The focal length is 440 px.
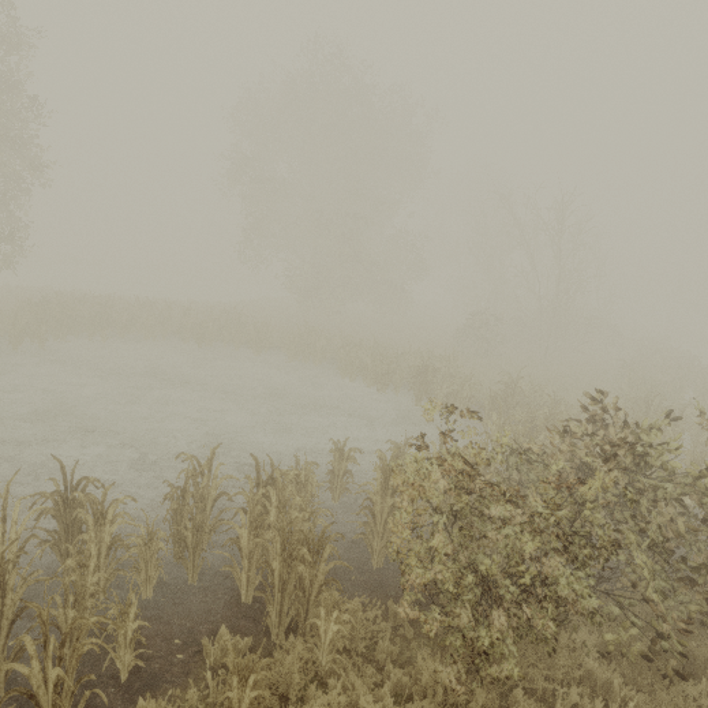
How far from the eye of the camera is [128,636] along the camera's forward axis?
191 inches

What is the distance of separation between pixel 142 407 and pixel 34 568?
286 inches

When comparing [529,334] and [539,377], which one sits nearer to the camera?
[539,377]

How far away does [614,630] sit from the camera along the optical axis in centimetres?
649

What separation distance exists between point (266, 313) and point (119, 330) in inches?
510

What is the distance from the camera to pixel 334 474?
364 inches

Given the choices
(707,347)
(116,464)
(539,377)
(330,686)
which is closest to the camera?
(330,686)

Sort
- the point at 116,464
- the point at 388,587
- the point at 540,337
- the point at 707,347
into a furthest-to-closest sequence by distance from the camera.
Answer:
the point at 707,347
the point at 540,337
the point at 116,464
the point at 388,587

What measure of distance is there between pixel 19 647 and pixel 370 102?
3283cm

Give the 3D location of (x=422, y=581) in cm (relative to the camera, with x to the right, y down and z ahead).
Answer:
(80, 274, 534)

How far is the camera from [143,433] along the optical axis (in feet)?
37.7

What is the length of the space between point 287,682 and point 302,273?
2583 cm

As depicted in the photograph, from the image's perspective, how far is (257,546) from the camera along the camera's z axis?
6154 mm

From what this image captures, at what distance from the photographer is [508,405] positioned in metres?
15.6

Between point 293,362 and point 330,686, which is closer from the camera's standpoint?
point 330,686

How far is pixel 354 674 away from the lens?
205 inches

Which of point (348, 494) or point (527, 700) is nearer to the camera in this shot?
point (527, 700)

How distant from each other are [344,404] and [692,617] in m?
11.1

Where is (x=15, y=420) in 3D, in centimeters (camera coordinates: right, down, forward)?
(-901, 177, 1104)

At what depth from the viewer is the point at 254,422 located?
1339 cm

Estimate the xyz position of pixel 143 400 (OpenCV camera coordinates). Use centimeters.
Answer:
(-688, 150, 1381)

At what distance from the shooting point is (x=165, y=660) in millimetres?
5290

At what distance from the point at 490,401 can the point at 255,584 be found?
11082 mm
